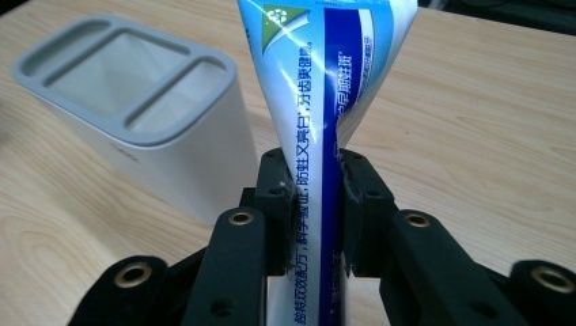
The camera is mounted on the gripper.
1. From the camera, how far is the tube near column 326, row 102?
82 mm
2. Please report the distance between the lens and pixel column 148, row 79.
196 mm
3. Say which is more distant from the camera: the holder near column 136, row 116 or pixel column 368, row 251.
the holder near column 136, row 116
4. What's the camera depth reading for pixel column 420, row 37?
347 mm
5. Please compare pixel column 141, row 192 and pixel column 273, row 90 and say which is nearer to the camera.
pixel column 273, row 90
6. Guess how far pixel column 391, row 166 is from the lens.
252 mm
7. Work out how far the holder near column 136, row 116 is from pixel column 148, row 79.
52 mm
